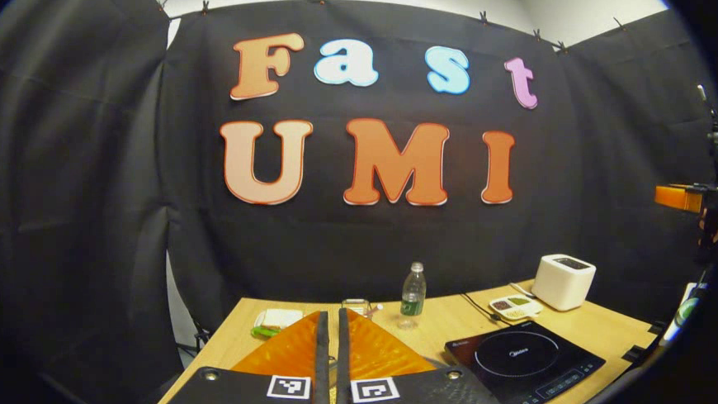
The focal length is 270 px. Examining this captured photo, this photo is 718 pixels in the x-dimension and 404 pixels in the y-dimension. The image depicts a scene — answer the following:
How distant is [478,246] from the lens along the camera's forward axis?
947mm

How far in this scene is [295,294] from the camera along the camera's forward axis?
0.921 meters

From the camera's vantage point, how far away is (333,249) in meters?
0.917

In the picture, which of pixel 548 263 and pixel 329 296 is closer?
pixel 548 263

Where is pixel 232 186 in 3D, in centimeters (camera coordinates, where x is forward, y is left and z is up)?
(87.0, 45.4, 5.8)

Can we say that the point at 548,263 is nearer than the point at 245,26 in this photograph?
Yes

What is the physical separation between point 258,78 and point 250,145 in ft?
1.012

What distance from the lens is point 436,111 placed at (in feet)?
2.990

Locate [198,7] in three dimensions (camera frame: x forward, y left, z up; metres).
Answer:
(0.830, 0.834, 1.166)

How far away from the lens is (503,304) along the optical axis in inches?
27.32

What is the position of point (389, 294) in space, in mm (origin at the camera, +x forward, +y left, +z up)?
(938, -119, -396)

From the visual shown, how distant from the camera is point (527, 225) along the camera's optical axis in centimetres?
96.0

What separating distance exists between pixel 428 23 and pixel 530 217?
3.479ft

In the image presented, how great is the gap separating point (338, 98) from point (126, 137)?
80.0 cm

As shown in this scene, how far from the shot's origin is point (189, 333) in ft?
3.016

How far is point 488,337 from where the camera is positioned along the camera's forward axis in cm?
49.2

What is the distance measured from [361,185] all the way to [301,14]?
0.899 metres

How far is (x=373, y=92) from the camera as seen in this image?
893mm

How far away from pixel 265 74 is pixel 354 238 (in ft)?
2.551

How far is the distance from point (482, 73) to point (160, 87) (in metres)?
1.421
